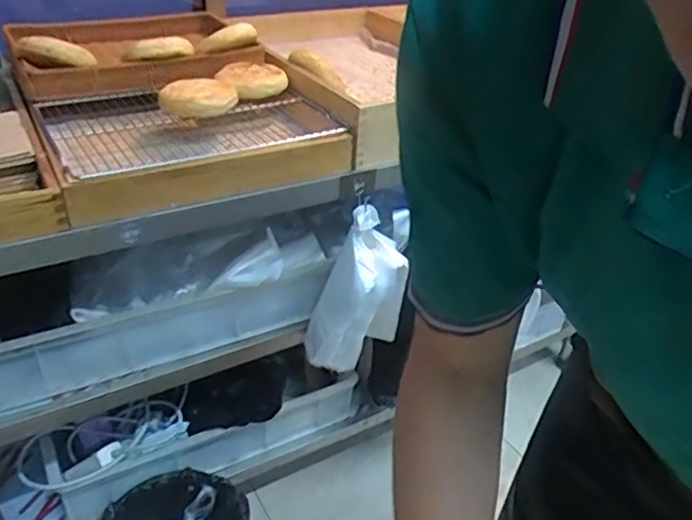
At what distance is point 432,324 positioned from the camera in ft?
1.249

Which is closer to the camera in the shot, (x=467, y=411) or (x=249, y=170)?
(x=467, y=411)

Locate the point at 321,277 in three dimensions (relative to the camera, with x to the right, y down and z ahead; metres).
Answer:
(-0.044, 0.032, 1.061)

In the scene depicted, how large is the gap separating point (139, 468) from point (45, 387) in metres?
0.264

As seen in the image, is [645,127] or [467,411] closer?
[645,127]

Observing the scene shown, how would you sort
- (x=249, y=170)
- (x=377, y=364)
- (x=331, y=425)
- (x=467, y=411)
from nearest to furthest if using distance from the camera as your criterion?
(x=467, y=411)
(x=249, y=170)
(x=377, y=364)
(x=331, y=425)

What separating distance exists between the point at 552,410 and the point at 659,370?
364 mm

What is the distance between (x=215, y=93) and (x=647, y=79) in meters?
0.797

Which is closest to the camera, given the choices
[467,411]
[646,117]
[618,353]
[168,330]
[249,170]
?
[646,117]

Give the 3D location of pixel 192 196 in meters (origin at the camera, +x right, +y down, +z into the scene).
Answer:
(-0.209, -0.086, 0.810)

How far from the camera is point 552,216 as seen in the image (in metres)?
0.267

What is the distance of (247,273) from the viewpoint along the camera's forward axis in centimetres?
99.1

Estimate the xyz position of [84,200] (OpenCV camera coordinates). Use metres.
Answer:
(-0.321, -0.073, 0.729)

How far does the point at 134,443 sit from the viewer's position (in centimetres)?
108.5

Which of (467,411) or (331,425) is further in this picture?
(331,425)

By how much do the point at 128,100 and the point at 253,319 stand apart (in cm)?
43.3

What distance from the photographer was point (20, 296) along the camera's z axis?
0.944 m

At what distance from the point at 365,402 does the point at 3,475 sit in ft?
2.520

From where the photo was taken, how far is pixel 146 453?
3.555 ft

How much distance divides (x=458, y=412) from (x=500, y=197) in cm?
18.7

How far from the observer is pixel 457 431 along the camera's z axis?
41.0 cm

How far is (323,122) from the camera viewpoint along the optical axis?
3.045 ft

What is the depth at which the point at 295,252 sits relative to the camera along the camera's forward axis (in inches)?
41.88
